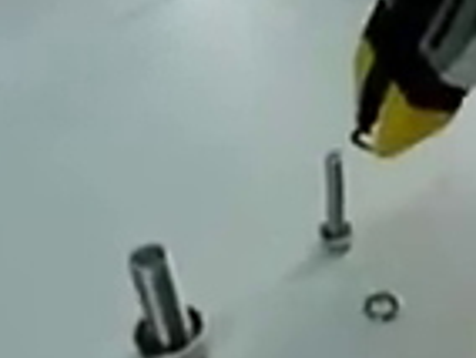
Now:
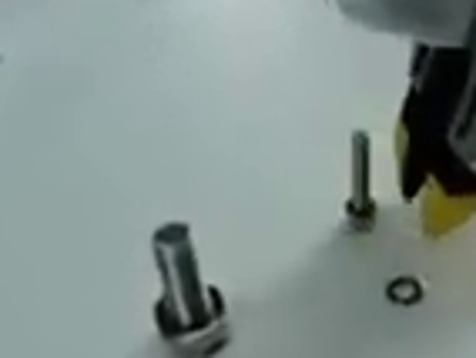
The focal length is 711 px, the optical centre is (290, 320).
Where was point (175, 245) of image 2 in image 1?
[153, 267]
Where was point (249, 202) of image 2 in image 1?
[227, 221]
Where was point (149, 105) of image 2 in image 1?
[127, 126]
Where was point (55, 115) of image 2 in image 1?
[34, 138]
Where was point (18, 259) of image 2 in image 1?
[0, 283]
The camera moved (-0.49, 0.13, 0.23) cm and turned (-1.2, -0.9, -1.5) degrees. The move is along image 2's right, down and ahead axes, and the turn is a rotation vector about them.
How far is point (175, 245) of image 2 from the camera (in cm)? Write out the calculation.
Match in image 1: (153, 267)
Lens distortion: small
Corrected for the turn = (153, 267) rotated by (1.2, 0.9, 1.5) degrees = (166, 249)
Shift in x = 166 − 175 = -9 px, too small to triangulate
Depth ≈ 30.5 cm
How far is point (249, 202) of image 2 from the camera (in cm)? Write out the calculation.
Match in image 1: (227, 221)
Lens distortion: small
Corrected for the turn = (227, 221) rotated by (1.2, 0.9, 1.5) degrees = (241, 204)
Shift in x = 241 − 249 = -8 px, too small to triangulate
Depth ≈ 42.2 cm
